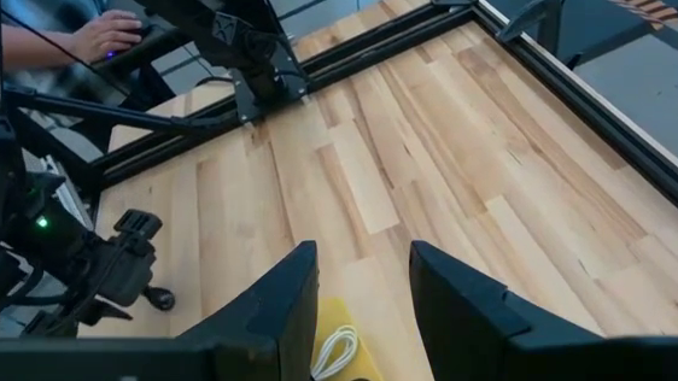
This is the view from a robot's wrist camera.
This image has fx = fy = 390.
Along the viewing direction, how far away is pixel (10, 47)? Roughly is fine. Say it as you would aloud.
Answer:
Seventy-nine centimetres
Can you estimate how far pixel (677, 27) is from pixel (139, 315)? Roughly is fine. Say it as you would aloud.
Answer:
Two hundred eighteen centimetres
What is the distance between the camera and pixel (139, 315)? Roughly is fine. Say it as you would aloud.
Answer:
Fifty-one centimetres
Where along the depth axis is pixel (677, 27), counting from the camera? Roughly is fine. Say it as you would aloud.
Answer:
One hundred sixty-three centimetres
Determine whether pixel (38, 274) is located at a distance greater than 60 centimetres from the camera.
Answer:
No
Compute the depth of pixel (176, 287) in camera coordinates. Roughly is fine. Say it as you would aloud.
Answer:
Fifty-two centimetres
